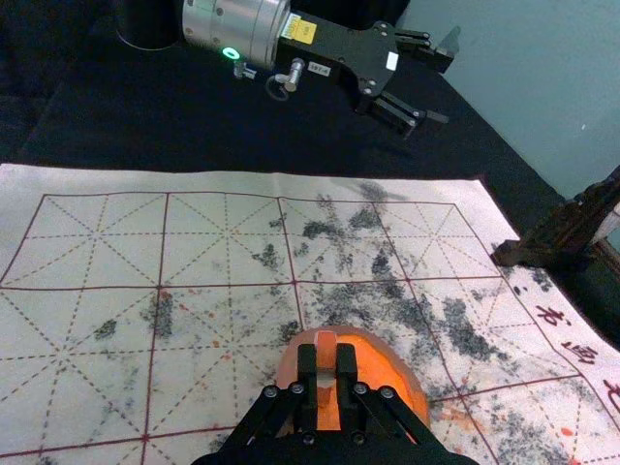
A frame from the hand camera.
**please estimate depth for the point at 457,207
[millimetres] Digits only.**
408

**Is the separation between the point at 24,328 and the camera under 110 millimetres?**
nope

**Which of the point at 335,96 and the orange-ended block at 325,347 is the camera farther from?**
point at 335,96

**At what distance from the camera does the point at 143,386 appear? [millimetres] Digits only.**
222

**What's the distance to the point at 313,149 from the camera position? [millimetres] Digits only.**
434

